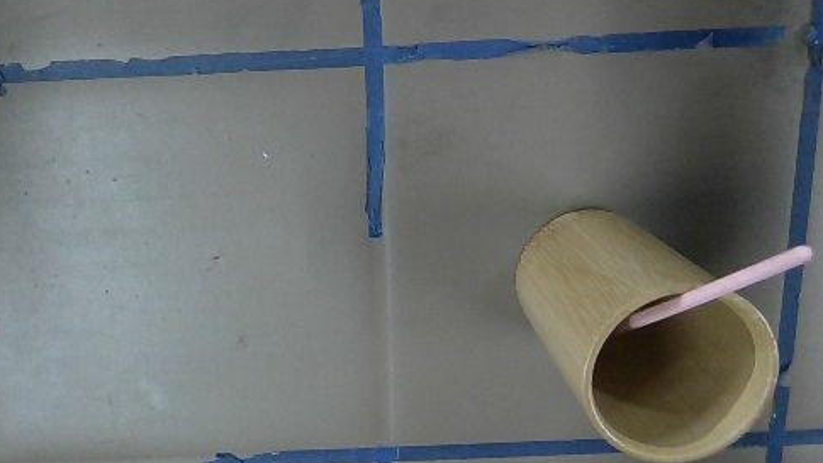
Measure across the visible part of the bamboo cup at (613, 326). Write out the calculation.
True span ≈ 14.3 cm
Endpoints: (520, 260), (752, 423)
Apparent span = √((752 − 520)² + (423 − 260)²) = 284 px
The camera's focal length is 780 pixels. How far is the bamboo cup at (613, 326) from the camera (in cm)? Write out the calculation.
Depth = focal length × true span / apparent span = 780 × 14.3 / 284 = 39.3 cm
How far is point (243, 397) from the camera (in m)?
0.47
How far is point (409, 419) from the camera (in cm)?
47.5
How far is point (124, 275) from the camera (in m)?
0.45
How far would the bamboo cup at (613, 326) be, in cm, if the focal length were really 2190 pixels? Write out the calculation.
Depth = focal length × true span / apparent span = 2190 × 14.3 / 284 = 110.3 cm
